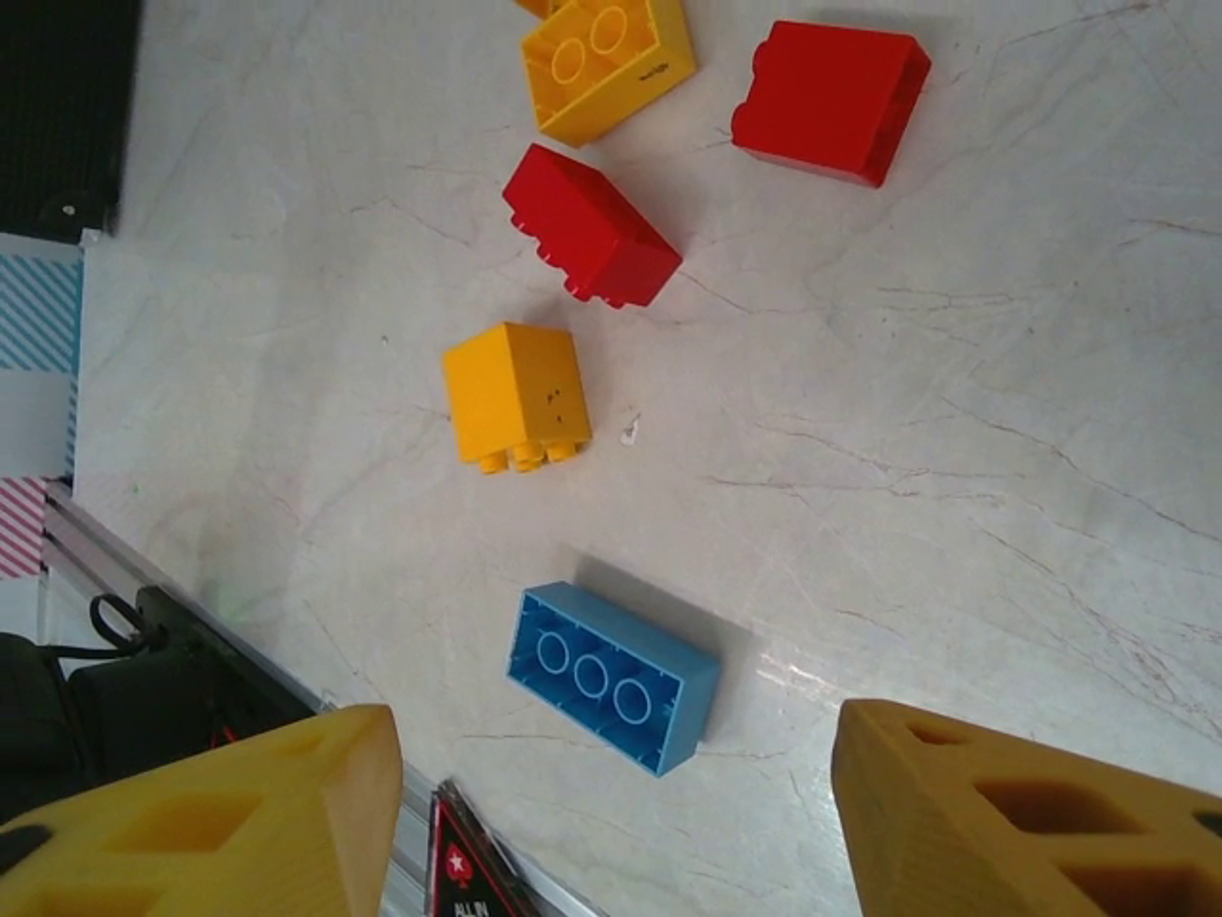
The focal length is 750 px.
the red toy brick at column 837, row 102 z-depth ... 18 cm.
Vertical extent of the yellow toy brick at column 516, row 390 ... 3 cm.
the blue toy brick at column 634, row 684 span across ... 4 cm.
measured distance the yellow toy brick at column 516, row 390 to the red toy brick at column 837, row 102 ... 12 cm.
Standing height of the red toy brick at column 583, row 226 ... 3 cm.
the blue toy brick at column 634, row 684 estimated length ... 7 cm.
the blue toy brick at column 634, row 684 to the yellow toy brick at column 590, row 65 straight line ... 18 cm.
